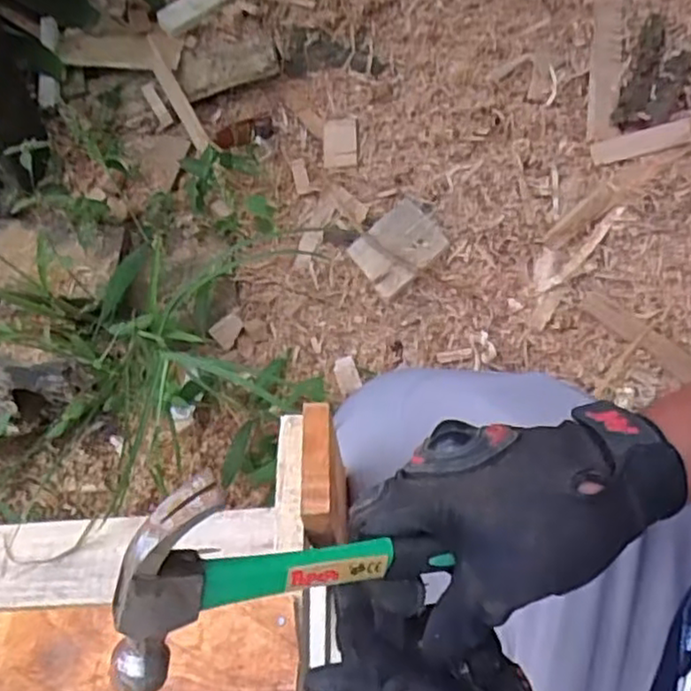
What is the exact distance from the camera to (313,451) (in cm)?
49.5

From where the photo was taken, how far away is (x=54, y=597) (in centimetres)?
68.7

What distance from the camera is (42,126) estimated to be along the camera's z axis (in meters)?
0.990

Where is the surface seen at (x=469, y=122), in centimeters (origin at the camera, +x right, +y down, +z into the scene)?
(15.9, -28.6, 85.8)

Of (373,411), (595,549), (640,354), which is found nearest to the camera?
(595,549)

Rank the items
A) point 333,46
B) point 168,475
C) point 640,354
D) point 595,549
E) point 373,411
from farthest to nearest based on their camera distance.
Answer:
1. point 333,46
2. point 168,475
3. point 640,354
4. point 373,411
5. point 595,549

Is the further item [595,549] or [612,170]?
[612,170]

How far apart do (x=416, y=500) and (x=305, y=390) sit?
1.729 ft

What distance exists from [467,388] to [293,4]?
68.0 centimetres

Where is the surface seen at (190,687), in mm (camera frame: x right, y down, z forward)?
(-97, 214, 436)

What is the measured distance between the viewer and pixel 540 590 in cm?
32.2

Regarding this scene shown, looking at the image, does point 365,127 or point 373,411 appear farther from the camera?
point 365,127

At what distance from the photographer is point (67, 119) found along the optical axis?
0.999 meters

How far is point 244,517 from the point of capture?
705 millimetres

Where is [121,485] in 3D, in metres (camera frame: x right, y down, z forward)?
(-0.292, 0.182, 0.893)

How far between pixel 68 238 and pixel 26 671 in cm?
56.4

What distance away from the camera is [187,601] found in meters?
0.288

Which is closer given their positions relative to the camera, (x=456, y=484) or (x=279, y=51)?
(x=456, y=484)

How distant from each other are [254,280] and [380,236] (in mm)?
189

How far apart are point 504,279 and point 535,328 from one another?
0.074 m

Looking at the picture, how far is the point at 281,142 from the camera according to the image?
3.241 ft

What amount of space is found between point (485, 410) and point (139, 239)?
0.544 meters

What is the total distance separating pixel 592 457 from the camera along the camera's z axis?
0.318 m
